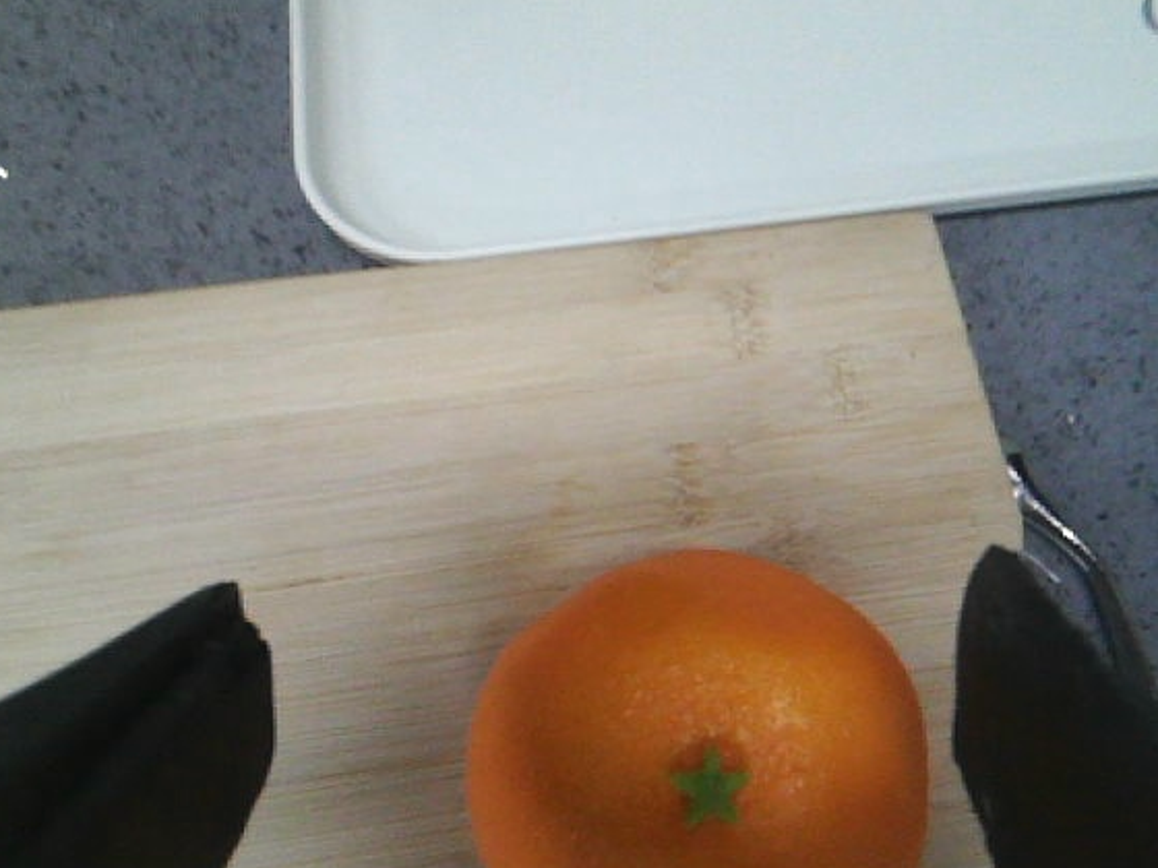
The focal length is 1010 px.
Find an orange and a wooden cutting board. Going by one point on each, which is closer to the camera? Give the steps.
Orange: at (699, 745), depth ≈ 14.5 cm
Wooden cutting board: at (410, 451), depth ≈ 21.8 cm
Comparison: 14.5 < 21.8
Closer: orange
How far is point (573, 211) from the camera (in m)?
0.255
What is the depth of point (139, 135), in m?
0.262
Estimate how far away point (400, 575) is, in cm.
20.9
